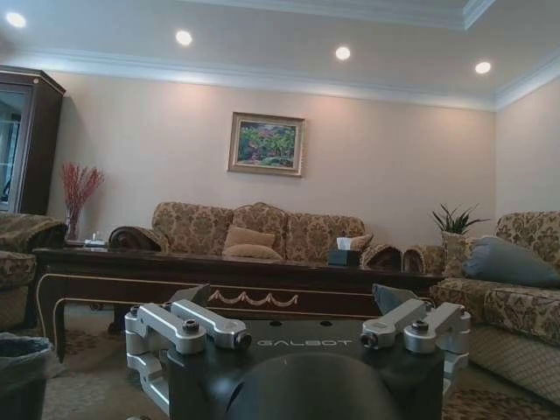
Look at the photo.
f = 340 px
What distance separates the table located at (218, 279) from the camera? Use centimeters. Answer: ~141.8 centimeters.
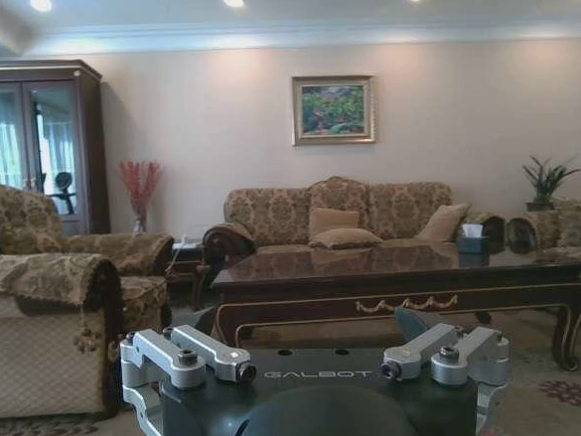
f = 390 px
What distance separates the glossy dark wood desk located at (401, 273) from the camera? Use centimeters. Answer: ~168.5 centimeters.
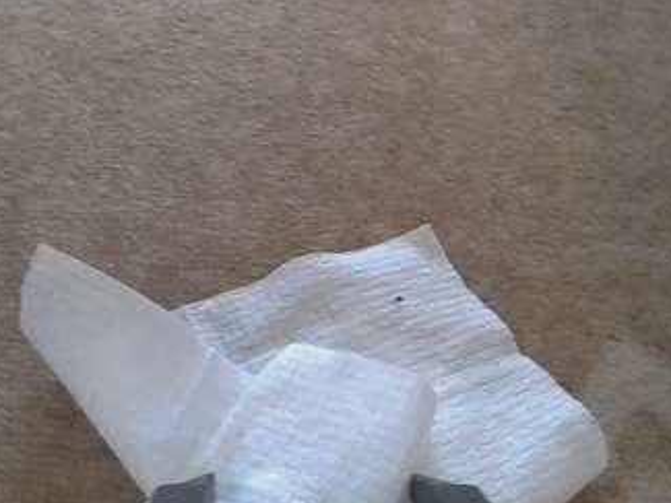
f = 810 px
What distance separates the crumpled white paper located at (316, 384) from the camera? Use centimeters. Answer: ~22.9 centimeters.
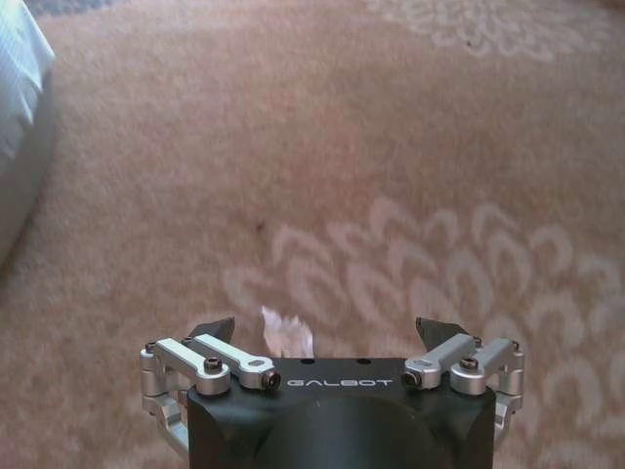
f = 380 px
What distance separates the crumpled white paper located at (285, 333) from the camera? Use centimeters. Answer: ~26.7 centimeters.
